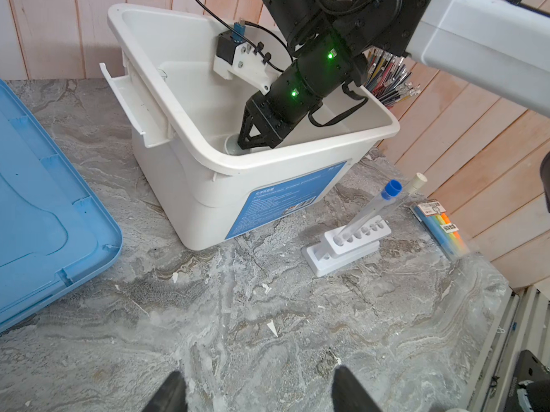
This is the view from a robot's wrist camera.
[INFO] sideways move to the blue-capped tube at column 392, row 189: 5.9 in right
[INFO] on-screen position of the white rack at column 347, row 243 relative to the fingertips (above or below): above
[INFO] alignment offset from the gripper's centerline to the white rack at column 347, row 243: 5.3 in right; 4.6 in down
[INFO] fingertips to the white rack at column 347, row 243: 13.3 in
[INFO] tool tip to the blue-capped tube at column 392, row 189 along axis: 8.9 in
